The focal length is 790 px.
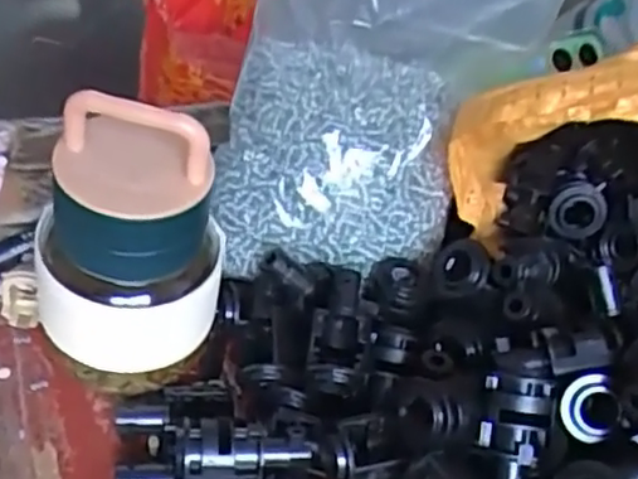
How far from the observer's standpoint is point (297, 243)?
0.36 metres

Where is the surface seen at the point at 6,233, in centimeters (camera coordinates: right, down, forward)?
(-15.3, -0.3, 38.0)

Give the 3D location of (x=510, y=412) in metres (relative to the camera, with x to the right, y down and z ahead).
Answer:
(0.071, 0.064, 0.297)

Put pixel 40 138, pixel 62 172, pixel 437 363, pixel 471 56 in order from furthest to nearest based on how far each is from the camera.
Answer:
pixel 40 138, pixel 471 56, pixel 437 363, pixel 62 172

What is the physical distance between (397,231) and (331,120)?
5.9cm

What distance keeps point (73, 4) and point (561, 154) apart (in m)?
1.92

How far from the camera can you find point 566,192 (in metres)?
0.40

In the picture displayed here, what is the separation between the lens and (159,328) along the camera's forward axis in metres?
0.32

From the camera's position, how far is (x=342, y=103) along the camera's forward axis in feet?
1.17

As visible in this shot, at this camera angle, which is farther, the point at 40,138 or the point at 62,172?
the point at 40,138

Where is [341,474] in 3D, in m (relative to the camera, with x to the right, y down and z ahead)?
(0.009, 0.093, 0.310)

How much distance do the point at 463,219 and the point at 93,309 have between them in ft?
0.58

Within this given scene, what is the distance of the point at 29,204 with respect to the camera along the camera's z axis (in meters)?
0.39

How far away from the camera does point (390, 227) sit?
0.37 m

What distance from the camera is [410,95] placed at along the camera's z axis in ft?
1.23

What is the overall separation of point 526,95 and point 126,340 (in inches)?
7.32

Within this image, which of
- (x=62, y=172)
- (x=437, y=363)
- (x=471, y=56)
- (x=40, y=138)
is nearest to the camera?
(x=62, y=172)

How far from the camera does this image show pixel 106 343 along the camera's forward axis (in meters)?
0.32

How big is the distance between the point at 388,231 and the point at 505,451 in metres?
0.11

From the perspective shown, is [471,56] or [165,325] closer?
[165,325]

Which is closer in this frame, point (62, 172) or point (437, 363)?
point (62, 172)

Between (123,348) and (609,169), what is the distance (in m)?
0.26

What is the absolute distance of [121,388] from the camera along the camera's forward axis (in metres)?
0.34
